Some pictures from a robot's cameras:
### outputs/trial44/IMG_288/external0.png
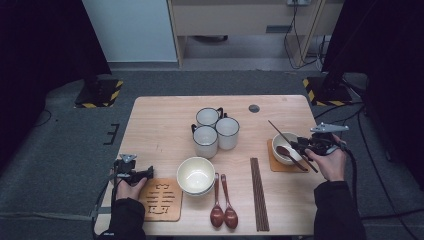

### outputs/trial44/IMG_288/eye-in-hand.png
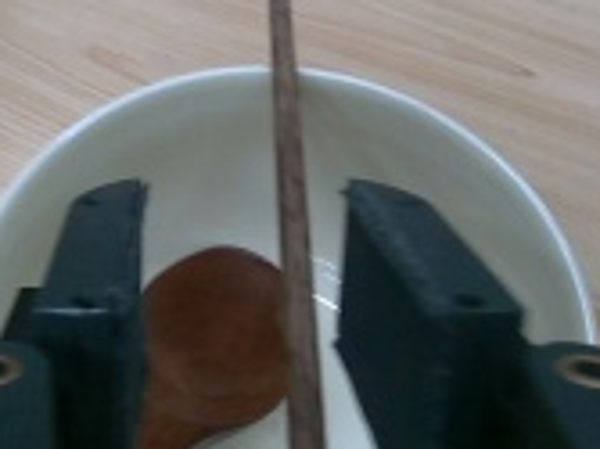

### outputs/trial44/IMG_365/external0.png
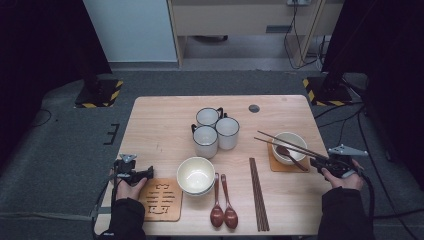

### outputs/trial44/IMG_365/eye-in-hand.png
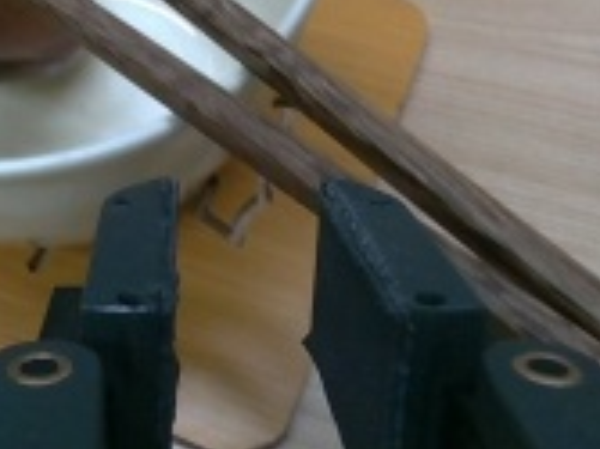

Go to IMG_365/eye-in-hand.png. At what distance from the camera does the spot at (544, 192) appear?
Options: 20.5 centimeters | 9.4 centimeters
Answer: 20.5 centimeters
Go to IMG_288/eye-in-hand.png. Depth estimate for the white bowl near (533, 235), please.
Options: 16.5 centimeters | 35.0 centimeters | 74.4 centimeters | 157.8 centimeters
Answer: 16.5 centimeters
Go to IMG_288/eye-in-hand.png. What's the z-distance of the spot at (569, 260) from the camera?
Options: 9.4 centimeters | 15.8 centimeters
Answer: 15.8 centimeters
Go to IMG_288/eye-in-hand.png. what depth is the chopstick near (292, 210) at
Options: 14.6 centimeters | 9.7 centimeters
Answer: 14.6 centimeters
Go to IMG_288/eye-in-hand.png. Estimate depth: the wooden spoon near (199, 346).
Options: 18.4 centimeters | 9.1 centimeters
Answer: 18.4 centimeters
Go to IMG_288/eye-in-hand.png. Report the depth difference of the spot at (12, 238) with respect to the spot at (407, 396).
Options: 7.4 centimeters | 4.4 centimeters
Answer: 7.4 centimeters
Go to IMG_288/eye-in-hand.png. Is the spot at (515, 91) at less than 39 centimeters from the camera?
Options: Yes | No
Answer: Yes
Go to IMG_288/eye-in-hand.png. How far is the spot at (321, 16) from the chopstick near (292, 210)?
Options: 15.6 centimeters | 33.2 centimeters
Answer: 15.6 centimeters
